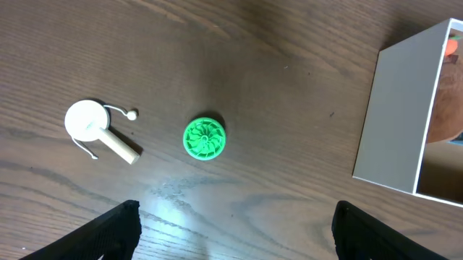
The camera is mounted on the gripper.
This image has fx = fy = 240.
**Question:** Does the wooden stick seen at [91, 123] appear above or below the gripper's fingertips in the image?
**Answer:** In the image, the wooden stick seen at [91, 123] is above the gripper's fingertips.

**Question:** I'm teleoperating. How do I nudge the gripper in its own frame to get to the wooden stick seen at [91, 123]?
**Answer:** Using the gripper's own axes, the move from the fingertips to the wooden stick seen at [91, 123] is 17.3 cm to the left, 4.6 cm down and 18.9 cm forward.

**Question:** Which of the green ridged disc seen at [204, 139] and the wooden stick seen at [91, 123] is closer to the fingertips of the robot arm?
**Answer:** The green ridged disc is nearest.

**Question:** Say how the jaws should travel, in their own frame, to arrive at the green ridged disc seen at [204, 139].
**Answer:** It's 3.4 cm to the left, 6.2 cm down and 18.0 cm forward in the gripper's frame.

